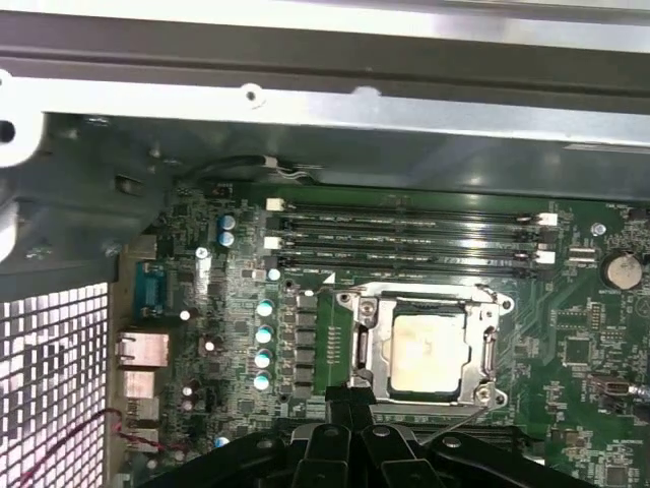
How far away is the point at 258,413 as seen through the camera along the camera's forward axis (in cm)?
23.4

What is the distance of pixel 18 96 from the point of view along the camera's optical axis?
0.079m

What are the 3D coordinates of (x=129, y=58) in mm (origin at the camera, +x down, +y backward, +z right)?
(-38, -79, -39)

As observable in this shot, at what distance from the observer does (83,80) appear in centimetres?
7.9

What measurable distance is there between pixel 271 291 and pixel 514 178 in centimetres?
14.0

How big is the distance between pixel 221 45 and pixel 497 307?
8.19 inches

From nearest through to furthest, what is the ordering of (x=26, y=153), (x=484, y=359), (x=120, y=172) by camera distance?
(x=26, y=153) → (x=120, y=172) → (x=484, y=359)

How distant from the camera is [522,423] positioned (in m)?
0.238

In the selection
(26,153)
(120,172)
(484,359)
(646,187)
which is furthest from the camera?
(484,359)

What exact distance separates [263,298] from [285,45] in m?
0.170

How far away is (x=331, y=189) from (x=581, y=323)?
0.553ft

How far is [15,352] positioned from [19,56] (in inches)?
3.97

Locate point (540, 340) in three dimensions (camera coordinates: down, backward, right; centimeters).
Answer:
(5.4, -23.7, 12.8)

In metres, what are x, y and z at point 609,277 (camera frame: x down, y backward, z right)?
(0.016, -0.231, 0.165)

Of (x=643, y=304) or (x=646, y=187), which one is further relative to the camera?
(x=643, y=304)

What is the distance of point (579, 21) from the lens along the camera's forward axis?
0.250 m

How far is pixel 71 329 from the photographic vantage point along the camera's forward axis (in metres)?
0.165

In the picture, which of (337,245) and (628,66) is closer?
(628,66)

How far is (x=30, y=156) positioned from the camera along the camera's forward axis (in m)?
0.081

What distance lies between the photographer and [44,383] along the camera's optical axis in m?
0.148

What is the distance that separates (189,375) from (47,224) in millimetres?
147

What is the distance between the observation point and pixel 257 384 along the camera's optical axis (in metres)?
0.225

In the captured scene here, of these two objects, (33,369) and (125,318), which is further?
(125,318)
